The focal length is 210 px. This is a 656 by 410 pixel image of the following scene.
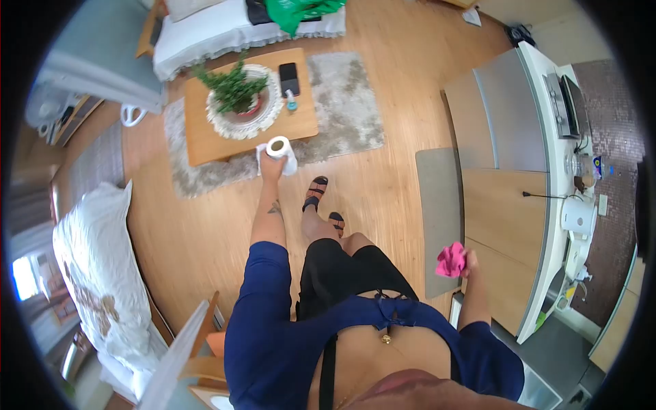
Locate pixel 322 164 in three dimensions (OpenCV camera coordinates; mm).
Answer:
(-43, -263, 1195)

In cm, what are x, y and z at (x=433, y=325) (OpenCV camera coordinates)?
(14.6, 16.2, 23.8)

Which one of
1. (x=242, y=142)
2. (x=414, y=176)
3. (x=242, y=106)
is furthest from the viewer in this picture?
(x=414, y=176)

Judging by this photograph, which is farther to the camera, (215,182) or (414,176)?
(414,176)

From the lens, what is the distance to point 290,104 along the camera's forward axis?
0.696 m

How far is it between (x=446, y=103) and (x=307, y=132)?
1018 millimetres

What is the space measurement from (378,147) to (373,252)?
71.1 cm

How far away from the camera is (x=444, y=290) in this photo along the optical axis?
1.435 metres

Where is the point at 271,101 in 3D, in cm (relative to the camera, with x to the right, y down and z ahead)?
(-23.9, -44.8, 75.7)

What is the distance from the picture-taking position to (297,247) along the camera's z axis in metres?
1.262

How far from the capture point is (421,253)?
1.364m

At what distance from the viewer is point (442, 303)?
1.439 metres

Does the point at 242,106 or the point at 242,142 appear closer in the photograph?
the point at 242,106

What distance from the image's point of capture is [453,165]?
4.104ft

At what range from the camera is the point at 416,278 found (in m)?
1.389

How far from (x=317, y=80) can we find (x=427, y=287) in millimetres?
1632

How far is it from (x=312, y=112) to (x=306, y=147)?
0.376 metres

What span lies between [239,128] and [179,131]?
68.1 centimetres

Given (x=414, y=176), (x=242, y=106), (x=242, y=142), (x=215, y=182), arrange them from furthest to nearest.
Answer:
(x=414, y=176)
(x=215, y=182)
(x=242, y=142)
(x=242, y=106)

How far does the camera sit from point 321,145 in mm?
1154

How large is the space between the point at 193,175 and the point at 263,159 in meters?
0.850

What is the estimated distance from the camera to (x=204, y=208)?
3.812ft
